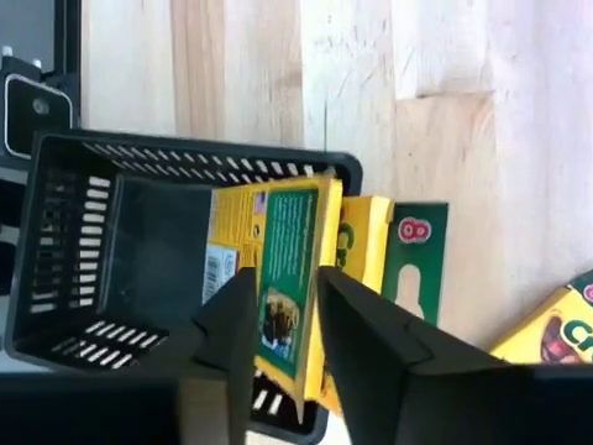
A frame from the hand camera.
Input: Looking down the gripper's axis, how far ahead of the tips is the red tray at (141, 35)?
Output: not in the image
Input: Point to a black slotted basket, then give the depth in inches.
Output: (111, 249), 9 in
